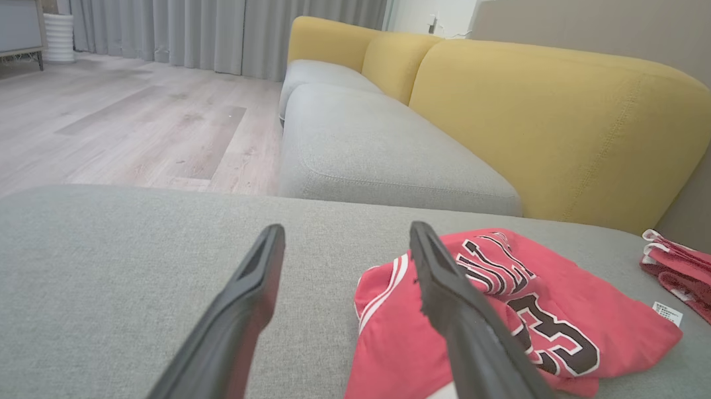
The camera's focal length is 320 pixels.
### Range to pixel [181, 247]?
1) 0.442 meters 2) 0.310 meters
2

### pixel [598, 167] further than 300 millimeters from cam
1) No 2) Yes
2

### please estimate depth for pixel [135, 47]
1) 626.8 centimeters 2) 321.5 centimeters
2

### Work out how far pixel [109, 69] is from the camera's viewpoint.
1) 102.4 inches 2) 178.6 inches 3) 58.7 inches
1

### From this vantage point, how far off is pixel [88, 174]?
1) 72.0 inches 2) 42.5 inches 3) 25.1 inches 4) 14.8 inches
2

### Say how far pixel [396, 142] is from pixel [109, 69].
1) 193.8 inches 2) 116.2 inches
2

